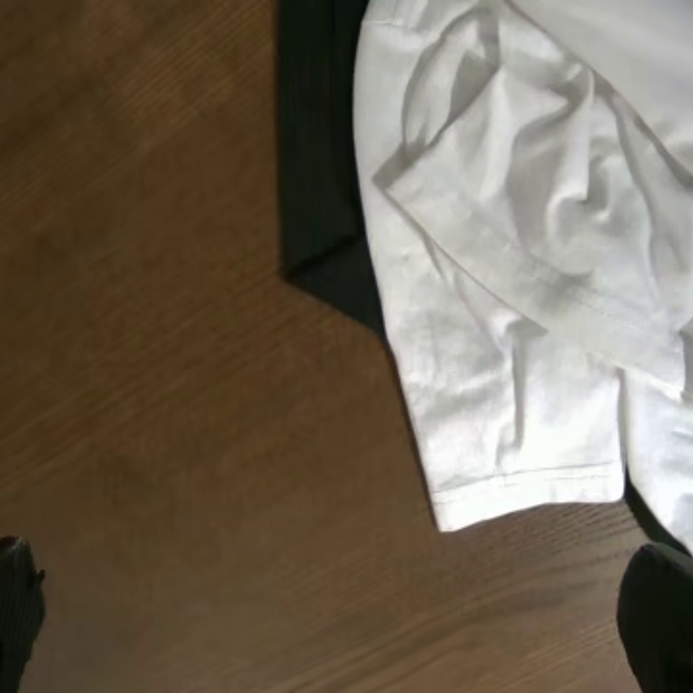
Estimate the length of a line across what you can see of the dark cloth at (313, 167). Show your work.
True span ≈ 3.4 cm
Edge pixels: (278, 169), (355, 166)
Span in the image = √((355 − 278)² + (169 − 166)²) = 77 px
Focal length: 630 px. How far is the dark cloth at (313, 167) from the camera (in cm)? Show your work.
Depth = focal length × true span / span in the image = 630 × 3.4 / 77 = 27.8 cm
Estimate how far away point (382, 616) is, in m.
0.297
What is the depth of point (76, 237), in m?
0.288
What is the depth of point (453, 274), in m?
0.263
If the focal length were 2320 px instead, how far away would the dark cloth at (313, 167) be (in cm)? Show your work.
Depth = focal length × true span / span in the image = 2320 × 3.4 / 77 = 102.4 cm
